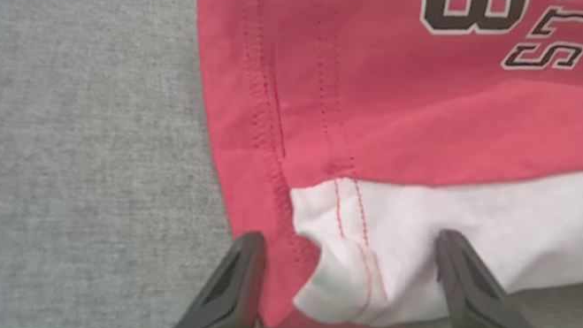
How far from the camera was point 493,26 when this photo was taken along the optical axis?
0.124m

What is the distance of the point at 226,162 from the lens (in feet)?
0.384

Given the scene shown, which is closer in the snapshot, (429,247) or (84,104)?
(429,247)

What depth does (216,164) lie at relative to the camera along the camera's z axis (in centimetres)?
11.7

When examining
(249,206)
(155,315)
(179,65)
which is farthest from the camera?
(179,65)

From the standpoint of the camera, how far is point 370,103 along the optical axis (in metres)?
0.126

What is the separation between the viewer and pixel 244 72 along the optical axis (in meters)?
0.127

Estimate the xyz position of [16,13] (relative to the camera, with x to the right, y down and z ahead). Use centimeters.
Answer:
(-8.2, -4.5, 14.4)

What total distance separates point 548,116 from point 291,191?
77mm

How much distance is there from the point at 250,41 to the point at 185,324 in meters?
0.080

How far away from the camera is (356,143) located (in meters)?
0.118

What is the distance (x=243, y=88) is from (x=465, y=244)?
0.073 metres

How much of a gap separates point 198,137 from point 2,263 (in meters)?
0.054

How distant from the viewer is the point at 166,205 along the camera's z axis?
0.350 ft

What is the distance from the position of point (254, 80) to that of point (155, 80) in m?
0.031

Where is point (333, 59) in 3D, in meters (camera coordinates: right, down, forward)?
(0.012, -0.029, 0.123)

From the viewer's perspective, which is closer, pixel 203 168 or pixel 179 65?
pixel 203 168

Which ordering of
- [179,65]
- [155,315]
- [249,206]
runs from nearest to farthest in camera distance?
[155,315] < [249,206] < [179,65]

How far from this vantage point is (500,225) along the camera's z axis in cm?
10.3

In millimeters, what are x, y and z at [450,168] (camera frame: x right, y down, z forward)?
(43, 1, 113)

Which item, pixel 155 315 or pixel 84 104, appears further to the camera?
pixel 84 104

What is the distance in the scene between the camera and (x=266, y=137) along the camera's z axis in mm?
121

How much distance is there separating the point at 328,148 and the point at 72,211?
6.2 cm
